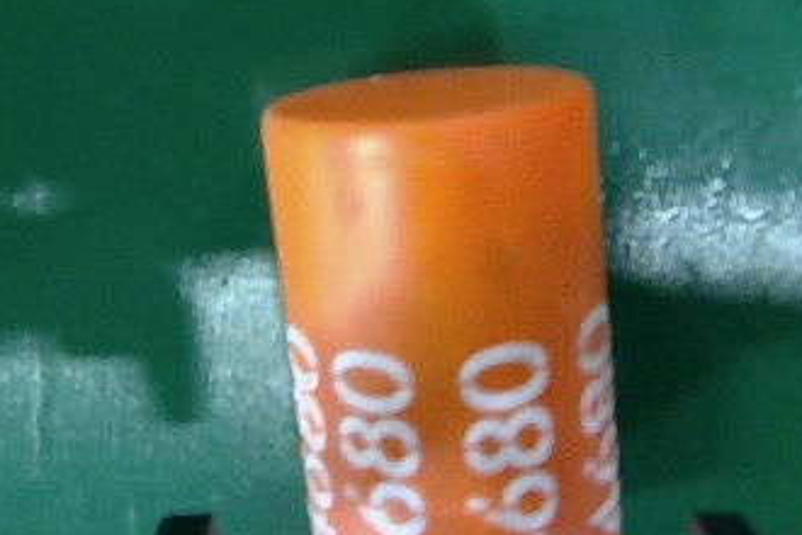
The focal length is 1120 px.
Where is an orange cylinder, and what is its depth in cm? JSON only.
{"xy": [433, 195], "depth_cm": 13.9}
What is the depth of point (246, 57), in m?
0.17
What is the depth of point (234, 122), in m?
0.17
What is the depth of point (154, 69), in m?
0.17
